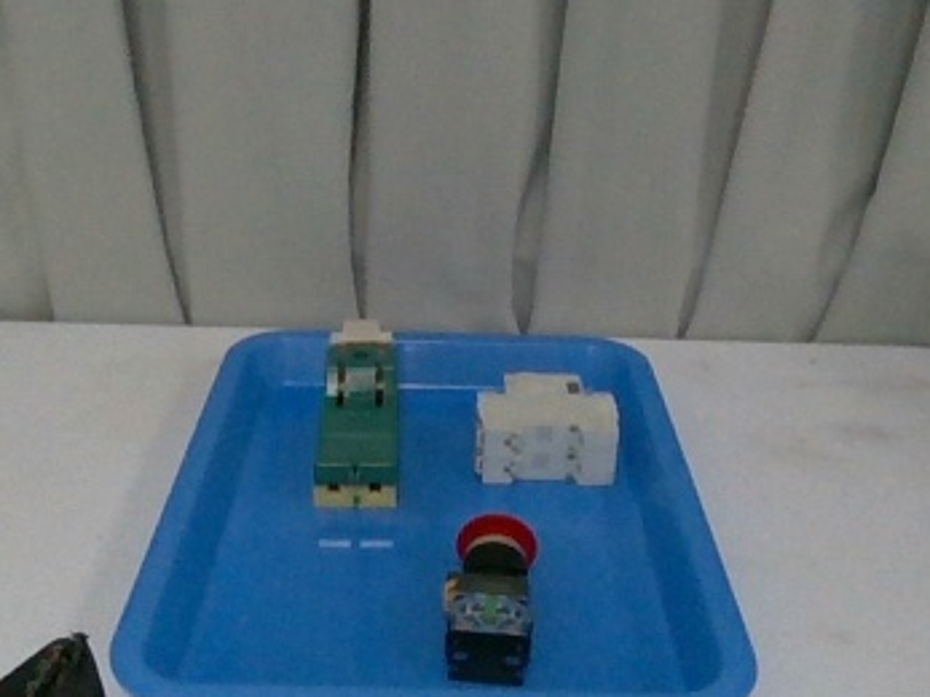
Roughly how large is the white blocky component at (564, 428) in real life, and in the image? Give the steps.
Real size: about 7.5 cm
Edges: (478, 428), (617, 428)
Size in pixels = 617 - 478 = 139 px
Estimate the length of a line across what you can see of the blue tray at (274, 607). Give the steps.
Real size: about 25.9 cm
Edges: (162, 521), (708, 533)
Size in pixels = sqrt((708 - 162)^2 + (533 - 521)^2) = 546 px
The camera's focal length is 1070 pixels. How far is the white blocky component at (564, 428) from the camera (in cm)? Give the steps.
Depth = focal length * real size / size in pixels = 1070 * 7.5 / 139 = 57.7 cm
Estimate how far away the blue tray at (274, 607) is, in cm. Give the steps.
Depth = focal length * real size / size in pixels = 1070 * 25.9 / 546 = 50.8 cm
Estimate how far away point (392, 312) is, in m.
0.732
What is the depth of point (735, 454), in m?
0.628
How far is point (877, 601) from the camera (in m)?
0.517
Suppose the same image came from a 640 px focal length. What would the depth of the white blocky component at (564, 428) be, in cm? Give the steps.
Depth = focal length * real size / size in pixels = 640 * 7.5 / 139 = 34.5 cm
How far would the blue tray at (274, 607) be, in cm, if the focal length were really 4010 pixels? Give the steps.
Depth = focal length * real size / size in pixels = 4010 * 25.9 / 546 = 190.2 cm
